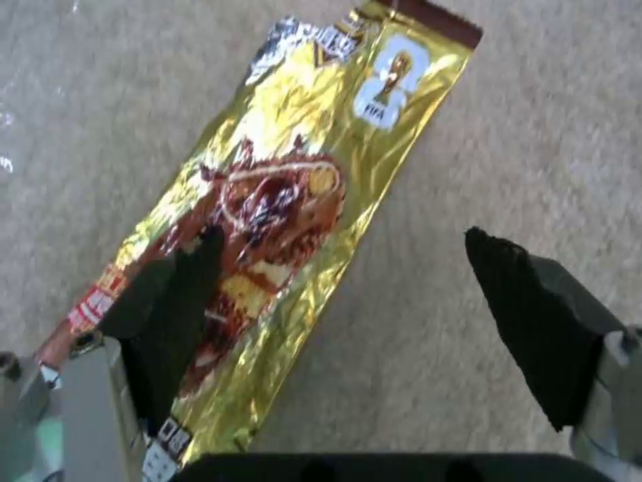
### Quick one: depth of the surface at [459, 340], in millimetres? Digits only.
129

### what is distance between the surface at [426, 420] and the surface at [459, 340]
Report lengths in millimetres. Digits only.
27

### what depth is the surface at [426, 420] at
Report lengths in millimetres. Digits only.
122

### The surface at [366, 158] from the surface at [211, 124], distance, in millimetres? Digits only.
63

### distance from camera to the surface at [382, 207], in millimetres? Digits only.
136

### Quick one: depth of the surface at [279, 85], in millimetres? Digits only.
133

